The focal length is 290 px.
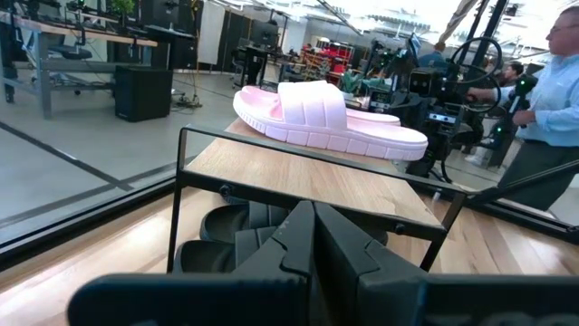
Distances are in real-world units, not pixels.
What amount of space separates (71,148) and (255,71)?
293.6 centimetres

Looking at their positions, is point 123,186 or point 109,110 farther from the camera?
point 109,110

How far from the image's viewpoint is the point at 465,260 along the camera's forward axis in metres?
0.462

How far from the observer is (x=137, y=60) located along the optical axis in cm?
322.8

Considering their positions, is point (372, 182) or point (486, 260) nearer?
point (372, 182)

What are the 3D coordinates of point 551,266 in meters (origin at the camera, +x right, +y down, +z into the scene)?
(0.458, 0.181, 0.503)

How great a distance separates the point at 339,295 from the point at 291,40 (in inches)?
190.00

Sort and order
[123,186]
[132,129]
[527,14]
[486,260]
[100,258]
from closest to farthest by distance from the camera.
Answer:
[100,258]
[486,260]
[123,186]
[132,129]
[527,14]

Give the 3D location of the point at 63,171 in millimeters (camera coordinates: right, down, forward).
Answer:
(-1561, 60, 2019)

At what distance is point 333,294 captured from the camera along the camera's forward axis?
7.6 cm

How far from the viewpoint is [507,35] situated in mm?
3877

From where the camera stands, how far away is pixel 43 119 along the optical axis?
2.712 m

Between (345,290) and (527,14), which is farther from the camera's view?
(527,14)

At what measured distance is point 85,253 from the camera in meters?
0.310

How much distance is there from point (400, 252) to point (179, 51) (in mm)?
3755

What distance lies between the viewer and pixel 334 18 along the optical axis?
4.328 meters

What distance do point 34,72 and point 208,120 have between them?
5.913 feet

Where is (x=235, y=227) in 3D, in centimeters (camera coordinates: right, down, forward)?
(-6.8, 8.1, 36.6)

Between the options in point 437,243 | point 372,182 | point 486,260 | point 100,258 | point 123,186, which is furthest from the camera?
point 123,186

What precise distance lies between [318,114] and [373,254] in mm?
269

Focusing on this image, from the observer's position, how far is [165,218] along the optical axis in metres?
0.401

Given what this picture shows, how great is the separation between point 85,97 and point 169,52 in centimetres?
124.4

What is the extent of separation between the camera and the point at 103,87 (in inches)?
133.62
